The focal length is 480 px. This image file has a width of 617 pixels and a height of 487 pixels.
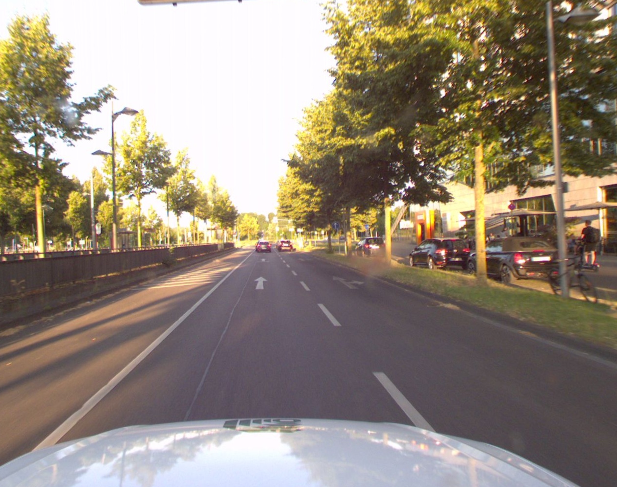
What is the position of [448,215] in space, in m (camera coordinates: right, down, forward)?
(13.37, -2.73, 48.42)

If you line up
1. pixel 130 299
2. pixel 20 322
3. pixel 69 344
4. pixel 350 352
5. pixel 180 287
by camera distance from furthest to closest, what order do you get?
pixel 180 287 → pixel 130 299 → pixel 20 322 → pixel 69 344 → pixel 350 352

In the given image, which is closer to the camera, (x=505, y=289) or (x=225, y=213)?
(x=505, y=289)

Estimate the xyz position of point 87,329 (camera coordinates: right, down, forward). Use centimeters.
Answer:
(-413, 158, 842)

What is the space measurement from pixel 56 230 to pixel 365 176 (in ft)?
174

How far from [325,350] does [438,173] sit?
63.5ft

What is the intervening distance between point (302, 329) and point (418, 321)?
2.40 m

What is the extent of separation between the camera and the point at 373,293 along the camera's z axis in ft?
47.1

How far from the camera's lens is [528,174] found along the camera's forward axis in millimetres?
15452

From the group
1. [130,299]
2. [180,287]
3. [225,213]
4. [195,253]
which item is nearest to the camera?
[130,299]

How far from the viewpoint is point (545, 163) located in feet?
40.7

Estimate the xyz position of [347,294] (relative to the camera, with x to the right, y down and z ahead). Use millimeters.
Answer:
(1018, 1461, 13948)

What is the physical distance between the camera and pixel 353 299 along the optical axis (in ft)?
41.7

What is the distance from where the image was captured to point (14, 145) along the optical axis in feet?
37.8

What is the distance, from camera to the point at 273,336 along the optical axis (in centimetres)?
777

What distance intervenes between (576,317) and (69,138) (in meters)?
11.7

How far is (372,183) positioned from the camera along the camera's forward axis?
24.4 meters

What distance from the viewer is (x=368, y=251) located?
3691 cm

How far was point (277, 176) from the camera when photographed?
202ft

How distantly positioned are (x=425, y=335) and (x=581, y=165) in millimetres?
7783

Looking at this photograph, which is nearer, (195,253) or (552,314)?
(552,314)

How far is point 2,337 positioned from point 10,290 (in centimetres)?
215

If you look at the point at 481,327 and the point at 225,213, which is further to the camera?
the point at 225,213
